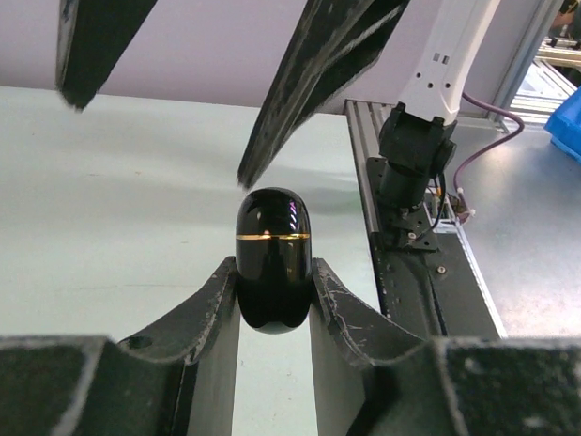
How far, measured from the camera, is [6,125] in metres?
0.65

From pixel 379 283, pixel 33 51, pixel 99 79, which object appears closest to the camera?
pixel 99 79

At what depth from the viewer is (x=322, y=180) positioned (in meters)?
0.61

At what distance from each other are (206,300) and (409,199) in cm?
48.8

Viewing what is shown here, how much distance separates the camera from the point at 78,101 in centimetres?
12.6

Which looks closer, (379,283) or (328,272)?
(328,272)

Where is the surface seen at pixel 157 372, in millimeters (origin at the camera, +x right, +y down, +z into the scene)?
(-16, 19, 49)

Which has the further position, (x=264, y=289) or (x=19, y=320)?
(x=19, y=320)

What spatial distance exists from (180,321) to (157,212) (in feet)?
1.53

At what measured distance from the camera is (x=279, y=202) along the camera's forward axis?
0.12m

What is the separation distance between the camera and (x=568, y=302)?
1.577ft

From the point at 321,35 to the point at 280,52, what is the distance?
0.69 m

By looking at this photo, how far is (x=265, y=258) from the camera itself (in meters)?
0.11

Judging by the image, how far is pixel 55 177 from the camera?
1.845ft

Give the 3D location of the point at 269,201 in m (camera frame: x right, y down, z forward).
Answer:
(-0.006, -0.005, 0.117)

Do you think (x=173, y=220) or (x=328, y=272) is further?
(x=173, y=220)

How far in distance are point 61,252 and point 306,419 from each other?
332mm

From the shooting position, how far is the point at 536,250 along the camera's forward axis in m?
0.54

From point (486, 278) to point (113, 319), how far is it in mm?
431

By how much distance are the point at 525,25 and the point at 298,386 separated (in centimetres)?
72.8

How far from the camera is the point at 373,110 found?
79.6 centimetres

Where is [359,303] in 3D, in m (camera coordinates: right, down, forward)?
(0.017, 0.021, 0.100)

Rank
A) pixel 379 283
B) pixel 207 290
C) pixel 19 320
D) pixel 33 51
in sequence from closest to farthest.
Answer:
1. pixel 207 290
2. pixel 19 320
3. pixel 379 283
4. pixel 33 51
